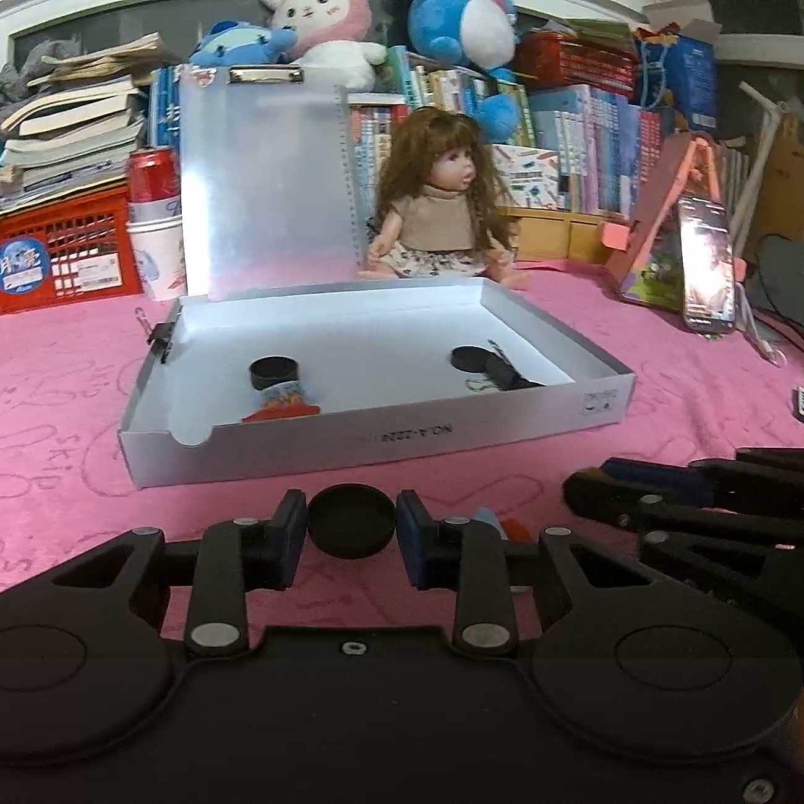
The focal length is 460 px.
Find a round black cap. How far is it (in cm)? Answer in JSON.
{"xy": [350, 517], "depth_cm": 16.7}
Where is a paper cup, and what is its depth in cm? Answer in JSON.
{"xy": [158, 241], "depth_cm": 48.1}
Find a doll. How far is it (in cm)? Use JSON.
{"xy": [440, 188], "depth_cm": 52.7}
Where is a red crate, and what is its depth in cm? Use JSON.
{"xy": [79, 227], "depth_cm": 49.9}
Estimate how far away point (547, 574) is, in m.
0.082
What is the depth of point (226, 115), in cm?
49.3
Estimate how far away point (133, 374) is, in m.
0.335
